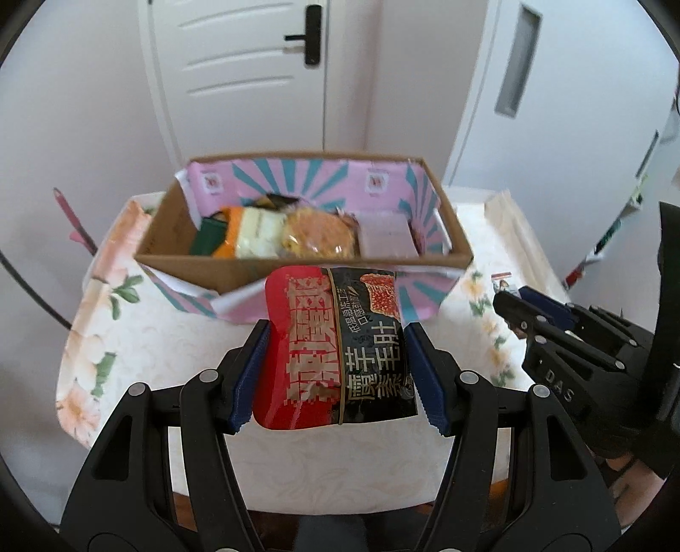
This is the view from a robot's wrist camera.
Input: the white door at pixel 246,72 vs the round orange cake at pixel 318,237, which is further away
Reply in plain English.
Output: Looking at the white door at pixel 246,72 and the round orange cake at pixel 318,237, the one further back is the white door.
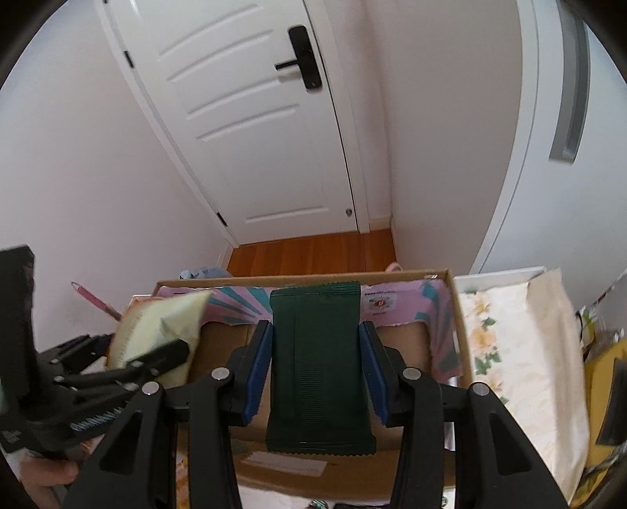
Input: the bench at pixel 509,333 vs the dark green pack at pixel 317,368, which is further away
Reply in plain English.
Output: Looking at the bench at pixel 509,333 and the dark green pack at pixel 317,368, the one further back is the bench.
